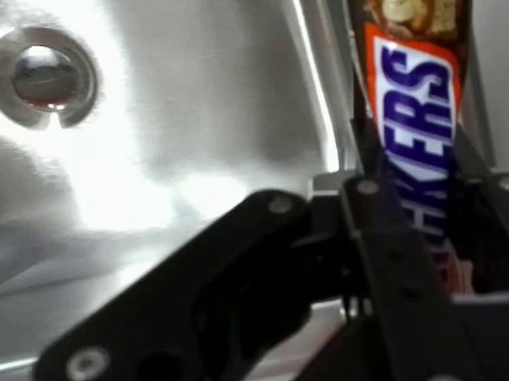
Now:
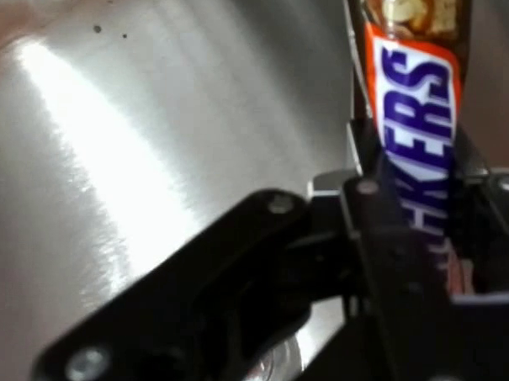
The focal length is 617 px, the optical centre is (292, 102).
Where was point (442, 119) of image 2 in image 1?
moved
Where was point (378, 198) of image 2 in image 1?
on the gripper
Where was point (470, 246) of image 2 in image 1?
on the gripper
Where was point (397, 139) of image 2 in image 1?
moved
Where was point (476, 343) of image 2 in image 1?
on the gripper
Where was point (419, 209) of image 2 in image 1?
moved
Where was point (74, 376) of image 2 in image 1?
on the gripper
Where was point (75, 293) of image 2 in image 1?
out of view
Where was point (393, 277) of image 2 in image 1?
on the gripper
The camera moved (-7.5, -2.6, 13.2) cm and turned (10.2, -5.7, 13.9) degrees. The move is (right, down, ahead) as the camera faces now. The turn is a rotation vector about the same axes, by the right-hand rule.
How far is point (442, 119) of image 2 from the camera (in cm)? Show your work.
Match in image 1: it moved, so can't triangulate
Depth ≈ 14.6 cm
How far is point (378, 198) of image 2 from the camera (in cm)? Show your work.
Match in image 1: it moves with the camera, so can't triangulate
Depth ≈ 12.4 cm
